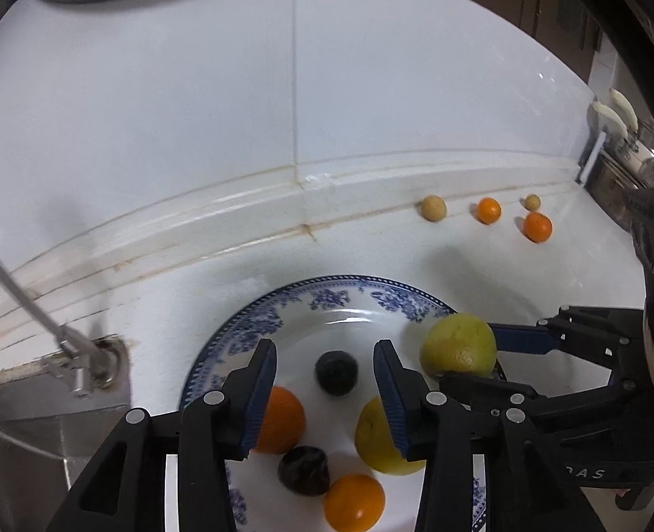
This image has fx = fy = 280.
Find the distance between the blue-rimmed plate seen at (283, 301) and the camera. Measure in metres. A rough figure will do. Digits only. 0.19
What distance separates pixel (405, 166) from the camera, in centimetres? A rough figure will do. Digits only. 27
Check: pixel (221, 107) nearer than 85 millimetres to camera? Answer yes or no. no
